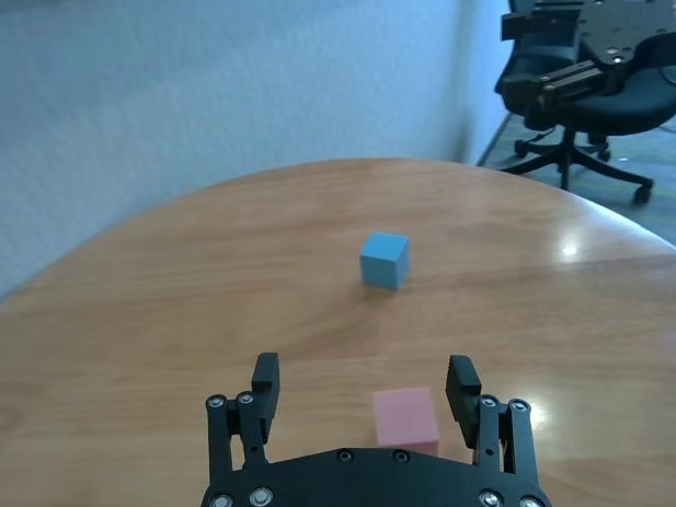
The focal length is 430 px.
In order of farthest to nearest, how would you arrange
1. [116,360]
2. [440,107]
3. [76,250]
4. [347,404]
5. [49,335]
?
[440,107]
[76,250]
[49,335]
[116,360]
[347,404]

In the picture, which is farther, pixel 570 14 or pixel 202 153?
pixel 202 153

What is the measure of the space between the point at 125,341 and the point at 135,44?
1.074ft

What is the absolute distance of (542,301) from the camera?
0.304m

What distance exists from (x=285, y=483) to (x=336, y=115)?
2.673 feet

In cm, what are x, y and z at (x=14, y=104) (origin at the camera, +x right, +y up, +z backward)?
(-28.6, 13.2, -37.7)

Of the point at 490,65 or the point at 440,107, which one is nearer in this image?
the point at 440,107

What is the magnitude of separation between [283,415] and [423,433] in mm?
92

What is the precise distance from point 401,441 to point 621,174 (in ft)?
6.169

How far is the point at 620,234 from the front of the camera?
0.350m

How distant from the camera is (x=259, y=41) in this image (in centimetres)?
62.1

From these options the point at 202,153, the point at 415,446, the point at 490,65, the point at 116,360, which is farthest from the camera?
the point at 490,65

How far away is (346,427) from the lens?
24.7 centimetres

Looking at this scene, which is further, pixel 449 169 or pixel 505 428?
pixel 449 169

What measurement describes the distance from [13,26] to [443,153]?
131.4 centimetres

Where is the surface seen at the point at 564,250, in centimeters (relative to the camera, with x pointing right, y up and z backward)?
(18.2, 0.3, -34.4)

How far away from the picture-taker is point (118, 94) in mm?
457

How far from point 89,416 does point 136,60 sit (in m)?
0.374

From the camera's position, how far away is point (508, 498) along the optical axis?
0.094 m

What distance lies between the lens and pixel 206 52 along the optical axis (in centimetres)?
54.5

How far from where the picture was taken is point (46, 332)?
34.7cm

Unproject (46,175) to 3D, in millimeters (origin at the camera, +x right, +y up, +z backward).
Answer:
(-281, 75, -411)

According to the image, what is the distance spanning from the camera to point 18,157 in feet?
1.268
